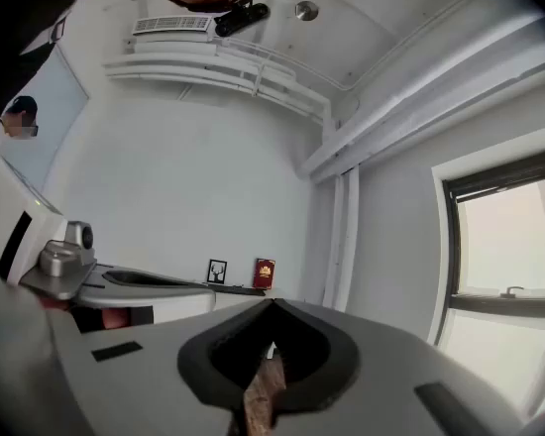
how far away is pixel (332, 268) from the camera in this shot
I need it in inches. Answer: Roughly 48.0in.
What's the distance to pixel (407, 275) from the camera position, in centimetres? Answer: The depth is 75.6cm.
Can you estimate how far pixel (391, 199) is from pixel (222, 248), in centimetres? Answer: About 149.7cm, straight-line.
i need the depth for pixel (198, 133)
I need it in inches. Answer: Its depth is about 54.4in.
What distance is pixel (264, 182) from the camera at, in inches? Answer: 59.8in, roughly.
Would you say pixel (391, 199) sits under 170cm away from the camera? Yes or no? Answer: yes
